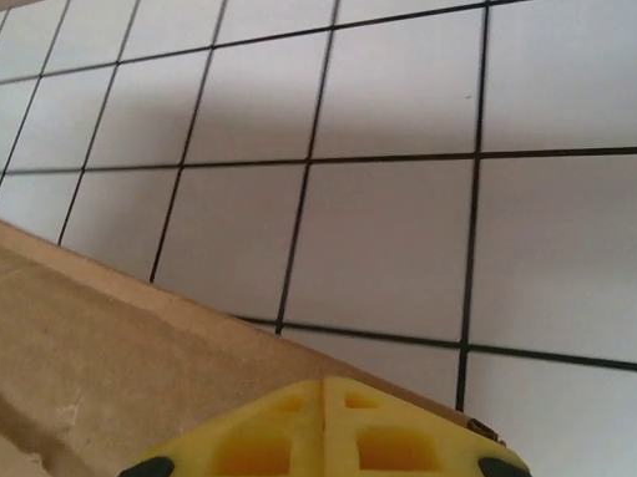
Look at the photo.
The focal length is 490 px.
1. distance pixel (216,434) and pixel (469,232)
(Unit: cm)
20.4 centimeters.
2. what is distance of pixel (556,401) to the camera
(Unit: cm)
21.3 centimeters.
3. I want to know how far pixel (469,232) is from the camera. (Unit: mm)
250 millimeters.
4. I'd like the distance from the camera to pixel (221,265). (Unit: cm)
30.4 centimeters.
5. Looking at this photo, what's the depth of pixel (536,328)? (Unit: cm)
22.5 centimeters.
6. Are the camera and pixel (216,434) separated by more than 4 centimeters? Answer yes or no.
Yes.
